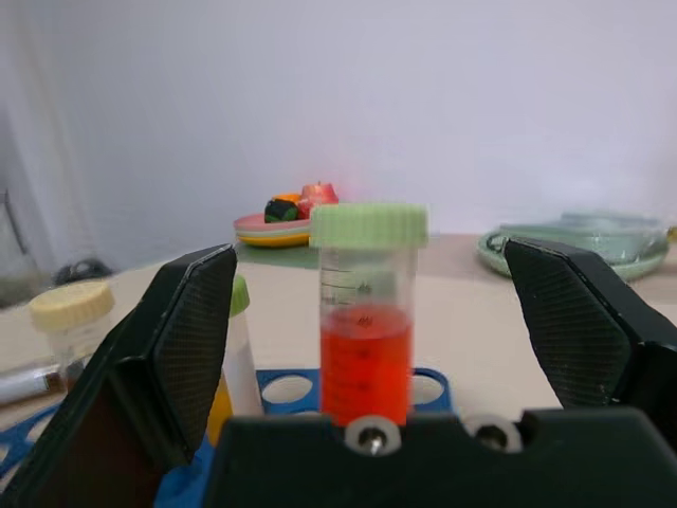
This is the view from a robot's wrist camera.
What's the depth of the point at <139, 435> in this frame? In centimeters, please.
Around 6.2 cm
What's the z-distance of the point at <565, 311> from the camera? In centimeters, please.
Around 7.5 cm
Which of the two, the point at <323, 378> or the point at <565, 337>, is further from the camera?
The point at <323, 378>
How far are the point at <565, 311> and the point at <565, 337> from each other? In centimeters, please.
Around 0.5 cm
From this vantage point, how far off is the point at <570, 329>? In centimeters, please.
Around 7.4 cm
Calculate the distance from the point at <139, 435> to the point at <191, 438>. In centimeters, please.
Around 1.0 cm
